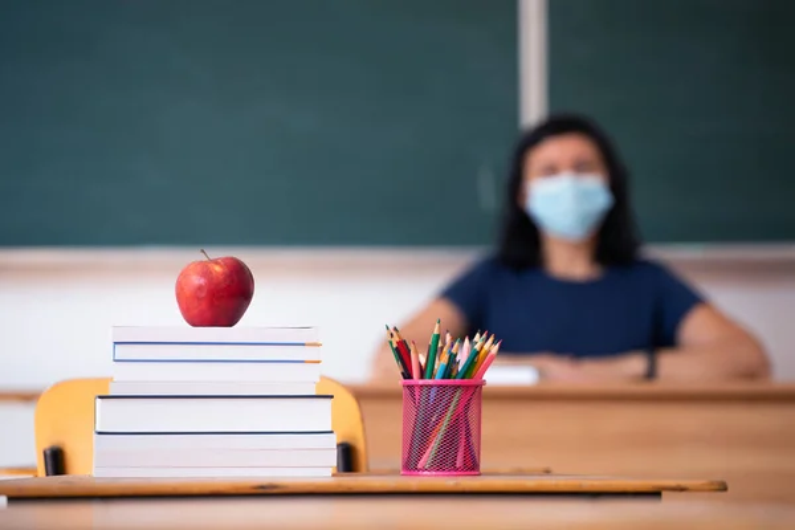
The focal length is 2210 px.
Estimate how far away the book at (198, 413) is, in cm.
230.7
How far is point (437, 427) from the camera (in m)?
2.376
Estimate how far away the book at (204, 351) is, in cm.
233.2
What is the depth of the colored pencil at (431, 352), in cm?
240.0
